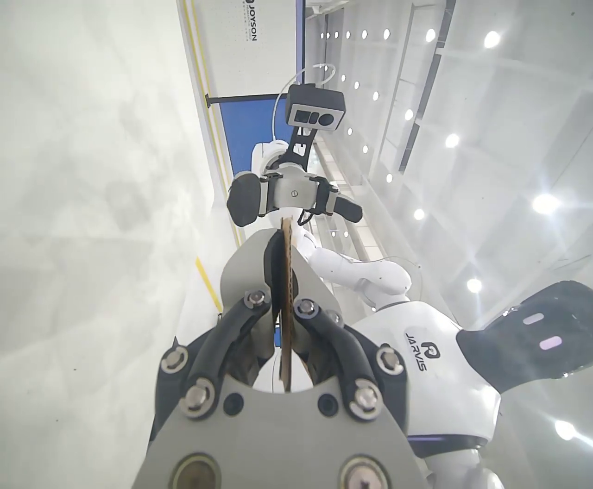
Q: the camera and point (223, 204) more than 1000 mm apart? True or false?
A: true
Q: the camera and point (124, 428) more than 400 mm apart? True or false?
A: false
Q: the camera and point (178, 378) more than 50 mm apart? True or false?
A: true
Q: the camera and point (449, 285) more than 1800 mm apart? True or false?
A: true
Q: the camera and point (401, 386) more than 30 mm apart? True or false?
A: true
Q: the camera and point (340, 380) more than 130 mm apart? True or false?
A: false
